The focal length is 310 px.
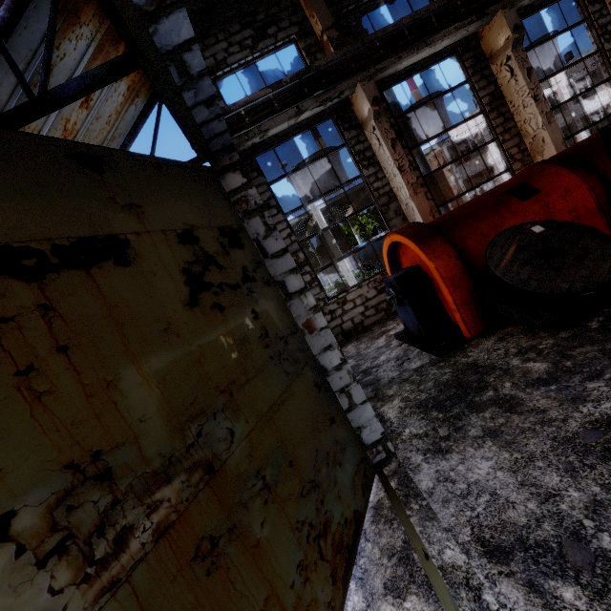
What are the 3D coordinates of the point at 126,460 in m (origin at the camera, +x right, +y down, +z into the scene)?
(-0.90, 0.78, 1.54)

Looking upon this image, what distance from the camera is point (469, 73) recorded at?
9.73m

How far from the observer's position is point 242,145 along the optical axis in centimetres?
859

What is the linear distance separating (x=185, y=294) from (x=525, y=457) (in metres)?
3.24

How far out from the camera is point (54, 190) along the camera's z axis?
5.85 feet

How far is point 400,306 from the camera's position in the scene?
6508mm

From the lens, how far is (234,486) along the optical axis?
1.97 metres

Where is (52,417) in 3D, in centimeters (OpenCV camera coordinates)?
(-113, 50, 137)

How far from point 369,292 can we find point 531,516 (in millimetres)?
7825

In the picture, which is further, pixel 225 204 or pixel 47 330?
pixel 225 204

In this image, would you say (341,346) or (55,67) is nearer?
(55,67)

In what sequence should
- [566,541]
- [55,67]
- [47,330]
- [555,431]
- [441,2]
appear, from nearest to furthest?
1. [47,330]
2. [566,541]
3. [55,67]
4. [555,431]
5. [441,2]

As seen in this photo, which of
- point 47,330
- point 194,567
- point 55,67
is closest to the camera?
point 47,330

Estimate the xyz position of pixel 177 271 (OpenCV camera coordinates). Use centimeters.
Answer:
(-96, -25, 229)

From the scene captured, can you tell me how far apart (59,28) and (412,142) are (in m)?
10.8

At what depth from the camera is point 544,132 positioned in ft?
30.2

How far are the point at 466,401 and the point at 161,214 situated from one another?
4.13 meters

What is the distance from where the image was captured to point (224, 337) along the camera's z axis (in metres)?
2.42

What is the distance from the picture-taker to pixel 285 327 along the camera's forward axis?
10.4 feet

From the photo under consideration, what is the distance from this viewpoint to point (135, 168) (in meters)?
2.35

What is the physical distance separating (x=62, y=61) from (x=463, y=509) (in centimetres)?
477

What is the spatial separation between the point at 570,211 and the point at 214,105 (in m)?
6.29

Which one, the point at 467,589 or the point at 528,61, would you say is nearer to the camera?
the point at 467,589
